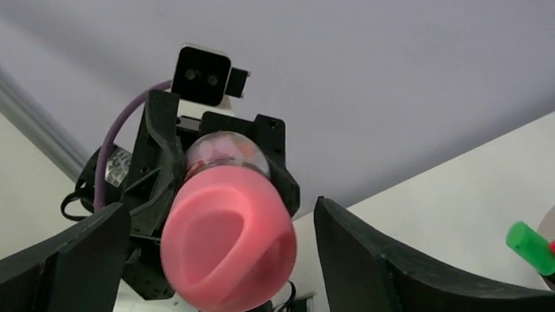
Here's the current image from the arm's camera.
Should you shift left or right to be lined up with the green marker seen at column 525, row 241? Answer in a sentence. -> It's right for the green marker seen at column 525, row 241.
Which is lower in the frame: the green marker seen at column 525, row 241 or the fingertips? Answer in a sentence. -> The green marker seen at column 525, row 241 is lower in the frame.
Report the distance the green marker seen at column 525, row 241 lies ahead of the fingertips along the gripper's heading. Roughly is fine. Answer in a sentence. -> I'd say 0.06 meters.
